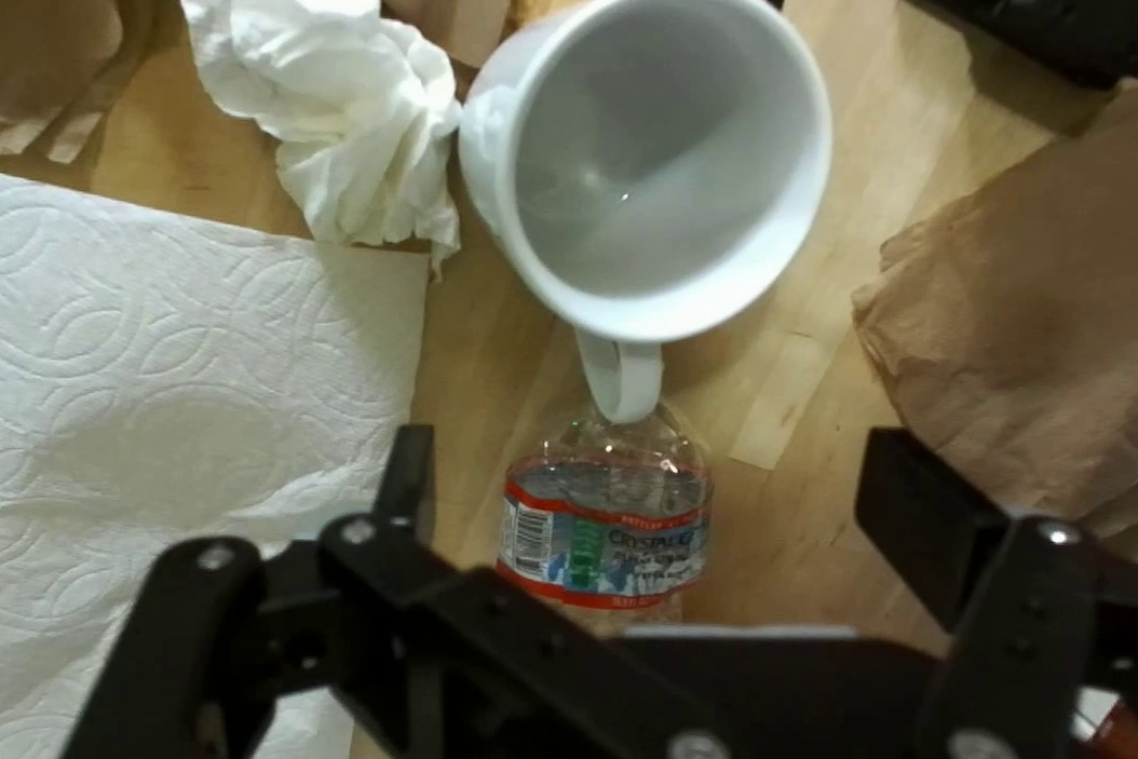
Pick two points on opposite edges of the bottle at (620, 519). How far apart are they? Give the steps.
Actual size ~ 7.3 cm
Edges: (505, 508), (707, 528)
Size in pixels = sqrt((707 - 505)**2 + (528 - 508)**2) = 203 px
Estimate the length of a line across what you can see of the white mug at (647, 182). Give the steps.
Actual size ~ 8.1 cm
Edges: (513, 266), (820, 77)
Size in pixels = sqrt((820 - 513)**2 + (266 - 77)**2) = 361 px
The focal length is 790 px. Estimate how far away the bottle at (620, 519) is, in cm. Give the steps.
Depth = focal length * actual size / size in pixels = 790 * 7.3 / 203 = 28.4 cm
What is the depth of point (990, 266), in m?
0.322
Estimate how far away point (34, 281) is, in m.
0.240
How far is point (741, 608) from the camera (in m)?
0.365
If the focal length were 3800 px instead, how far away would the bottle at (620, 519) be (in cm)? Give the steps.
Depth = focal length * actual size / size in pixels = 3800 * 7.3 / 203 = 136.7 cm
